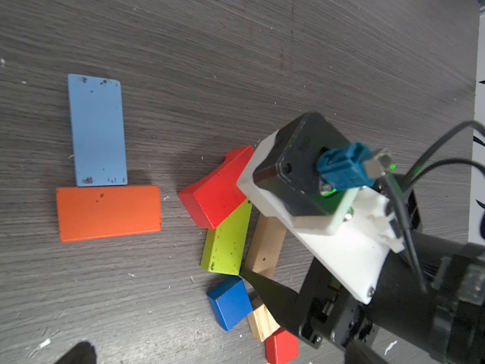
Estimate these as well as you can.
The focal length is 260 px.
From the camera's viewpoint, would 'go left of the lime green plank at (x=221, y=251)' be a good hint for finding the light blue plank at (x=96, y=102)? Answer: yes
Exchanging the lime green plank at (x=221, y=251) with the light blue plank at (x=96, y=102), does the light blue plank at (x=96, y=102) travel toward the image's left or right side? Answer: right
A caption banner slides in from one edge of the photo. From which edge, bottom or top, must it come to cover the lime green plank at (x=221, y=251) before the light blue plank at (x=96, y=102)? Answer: bottom
